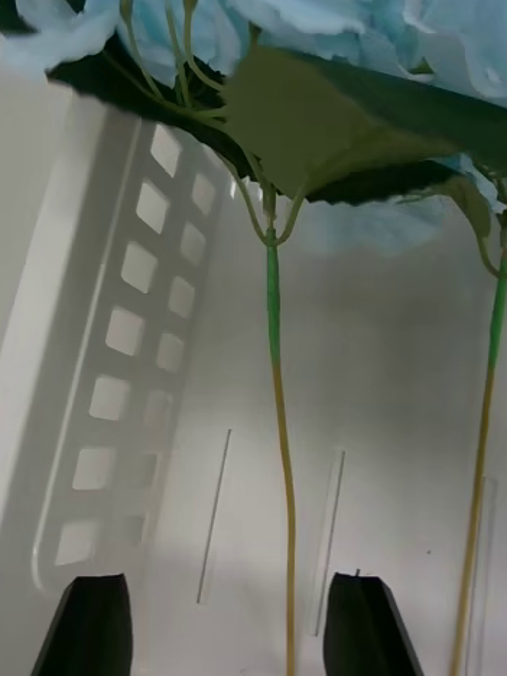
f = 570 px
[request] Length of the straight line joining the spot at pixel (470, 318) and the spot at pixel (29, 504)?
[A] 47.0 cm
[B] 11.8 cm
[C] 29.7 cm
[D] 18.7 cm
[reply] D
[request] The spot at pixel (338, 371) or the spot at pixel (7, 542): which one is farther away from the camera?
[A] the spot at pixel (7, 542)
[B] the spot at pixel (338, 371)
[reply] B
[request] what's the gap in depth from the spot at pixel (29, 504) to the spot at pixel (470, 318)
[A] 7.6 cm
[B] 12.9 cm
[reply] A
